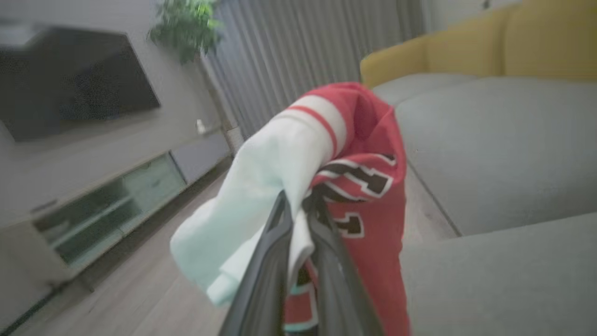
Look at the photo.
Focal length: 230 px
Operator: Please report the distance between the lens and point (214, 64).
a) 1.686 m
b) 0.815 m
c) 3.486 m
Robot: c
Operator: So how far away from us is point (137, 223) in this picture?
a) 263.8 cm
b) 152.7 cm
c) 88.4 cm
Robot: b
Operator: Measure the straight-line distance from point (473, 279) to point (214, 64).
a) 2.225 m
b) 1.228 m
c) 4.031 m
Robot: c
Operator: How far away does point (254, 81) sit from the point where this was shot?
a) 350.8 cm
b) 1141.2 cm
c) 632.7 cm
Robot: a
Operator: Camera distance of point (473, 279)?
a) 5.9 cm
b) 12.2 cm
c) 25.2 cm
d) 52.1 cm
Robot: c
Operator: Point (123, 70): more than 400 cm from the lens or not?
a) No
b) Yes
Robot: a
